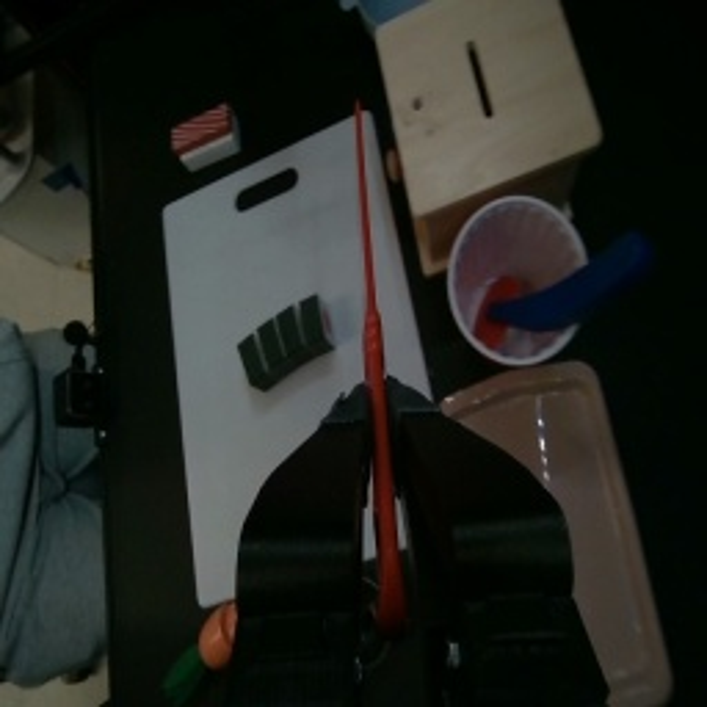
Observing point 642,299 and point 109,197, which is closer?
point 642,299

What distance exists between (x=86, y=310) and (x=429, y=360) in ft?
3.217

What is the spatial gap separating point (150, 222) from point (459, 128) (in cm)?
39.0

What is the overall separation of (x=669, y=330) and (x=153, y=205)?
578mm

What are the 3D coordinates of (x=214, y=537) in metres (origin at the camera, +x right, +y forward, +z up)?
(-0.148, 0.449, -0.143)

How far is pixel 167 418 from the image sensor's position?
48.6 centimetres

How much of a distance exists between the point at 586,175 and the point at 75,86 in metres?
1.086

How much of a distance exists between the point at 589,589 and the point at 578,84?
31.6cm

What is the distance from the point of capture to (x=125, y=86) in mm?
588

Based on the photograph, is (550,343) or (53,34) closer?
(550,343)

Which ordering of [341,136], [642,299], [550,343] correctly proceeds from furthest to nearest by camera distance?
[341,136] → [642,299] → [550,343]

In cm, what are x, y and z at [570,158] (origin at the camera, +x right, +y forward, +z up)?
(17.0, 33.9, 11.6)

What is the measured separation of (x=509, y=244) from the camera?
1.216 feet

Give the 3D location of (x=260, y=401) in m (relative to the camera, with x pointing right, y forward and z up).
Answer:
(-0.102, 0.463, -0.038)

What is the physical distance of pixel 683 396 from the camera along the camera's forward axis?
1.248 ft

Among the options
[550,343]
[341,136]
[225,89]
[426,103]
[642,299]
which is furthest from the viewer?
[225,89]

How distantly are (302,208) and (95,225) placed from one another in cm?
28.4

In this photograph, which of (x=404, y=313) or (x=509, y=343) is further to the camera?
(x=404, y=313)

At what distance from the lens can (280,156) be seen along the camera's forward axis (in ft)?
1.681

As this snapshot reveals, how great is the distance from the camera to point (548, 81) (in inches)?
13.64

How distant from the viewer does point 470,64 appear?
37.5 centimetres

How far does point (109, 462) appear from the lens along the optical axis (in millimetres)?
493

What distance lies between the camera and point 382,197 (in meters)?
0.475
